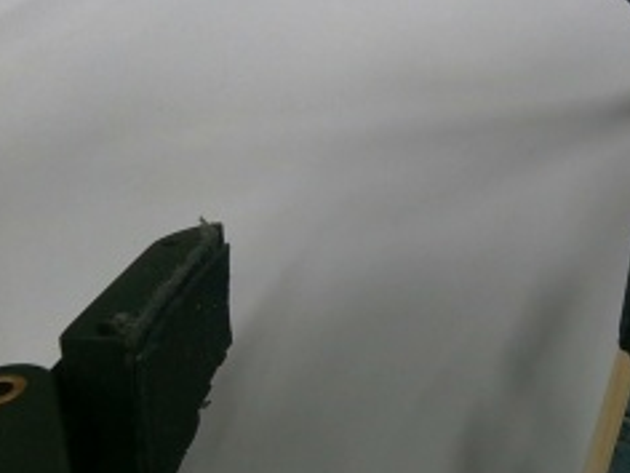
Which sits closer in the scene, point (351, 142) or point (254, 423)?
point (254, 423)

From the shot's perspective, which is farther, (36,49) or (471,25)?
(36,49)

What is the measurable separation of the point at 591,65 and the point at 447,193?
8.9cm

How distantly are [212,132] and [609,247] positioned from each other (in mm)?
149

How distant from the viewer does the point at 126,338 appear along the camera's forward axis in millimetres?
72

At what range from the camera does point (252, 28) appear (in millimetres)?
274

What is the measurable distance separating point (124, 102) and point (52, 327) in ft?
0.36

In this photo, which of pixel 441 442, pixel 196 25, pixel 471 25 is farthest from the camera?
pixel 196 25

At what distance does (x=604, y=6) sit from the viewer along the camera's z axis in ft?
0.79

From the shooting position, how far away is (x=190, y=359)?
0.286 feet

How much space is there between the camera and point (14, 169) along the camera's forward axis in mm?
235

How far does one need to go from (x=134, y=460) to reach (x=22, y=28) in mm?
300

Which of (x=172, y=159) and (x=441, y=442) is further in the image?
(x=172, y=159)

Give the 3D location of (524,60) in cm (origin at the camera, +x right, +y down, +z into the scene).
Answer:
(8.6, -7.2, 22.6)

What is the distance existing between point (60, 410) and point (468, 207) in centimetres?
14.1

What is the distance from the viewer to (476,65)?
229 mm

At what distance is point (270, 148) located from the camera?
0.22 metres

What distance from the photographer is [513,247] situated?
169 mm

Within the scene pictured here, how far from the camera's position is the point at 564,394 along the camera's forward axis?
0.14 meters

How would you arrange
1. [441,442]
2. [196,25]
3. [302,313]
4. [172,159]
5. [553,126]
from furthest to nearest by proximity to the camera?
1. [196,25]
2. [172,159]
3. [553,126]
4. [302,313]
5. [441,442]

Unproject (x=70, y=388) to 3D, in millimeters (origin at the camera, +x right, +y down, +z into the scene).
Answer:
(-29, 18, 74)

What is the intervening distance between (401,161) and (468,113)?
0.04 meters

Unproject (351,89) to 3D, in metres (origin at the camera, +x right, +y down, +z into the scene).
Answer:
(0.015, -0.059, 0.232)
